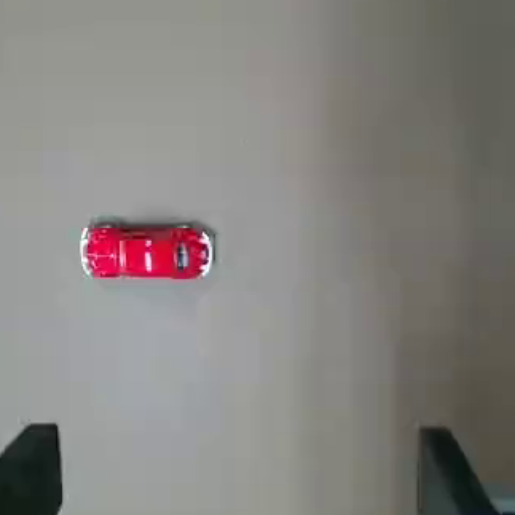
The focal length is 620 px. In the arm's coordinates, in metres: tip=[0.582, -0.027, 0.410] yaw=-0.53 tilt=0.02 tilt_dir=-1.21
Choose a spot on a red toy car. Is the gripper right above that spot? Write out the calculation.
Red toy car: at (118, 251)
Spot straight below the gripper: (266, 229)
Error right in the picture: about -0.128 m
Error up in the picture: about -0.016 m
Picture right, in the arm's axes = (cos(yaw), sin(yaw)) = (cos(-0.53), sin(-0.53)) = (0.863, -0.506)
Picture up, in the arm's axes = (-sin(yaw), cos(yaw)) = (0.506, 0.863)
Move = error right * picture right + error up * picture up = -0.128 * (0.863, -0.506) + (-0.016) * (0.506, 0.863) = (-0.119, 0.051) m
New position = tip + move = (0.582, -0.027) + (-0.119, 0.051) = (0.463, 0.024) m
Length of the move = sqrt((-0.119)^2 + 0.051^2) = 0.129 m
Lined up (within 0.02 m)? 0.129 >= 0.02, so no
